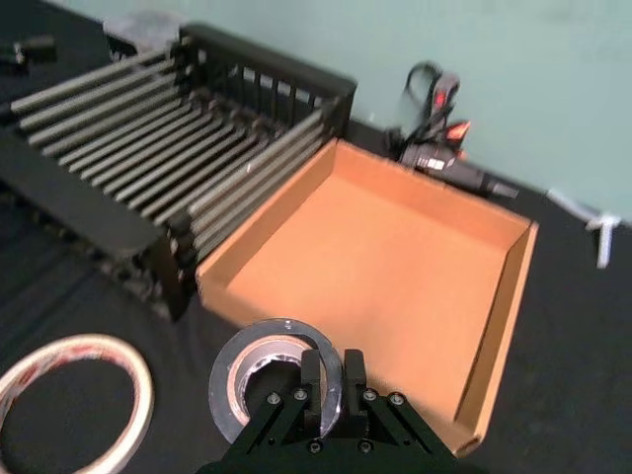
Between the roll at (259, 358) and the cardboard tray at (385, 257), the one that comes first in depth is the roll.
Taking the spot at pixel (97, 426) as the reference, the spot at pixel (480, 108) is farther away by 0.178 meters.
The spot at pixel (248, 200) has a depth from the camera of 0.299 meters.
The camera is separated from the spot at pixel (17, 198) by 0.334 meters.
The camera sees the spot at pixel (59, 66) at a depth of 0.517 meters.
The depth of the spot at pixel (219, 58) is 0.412 meters.
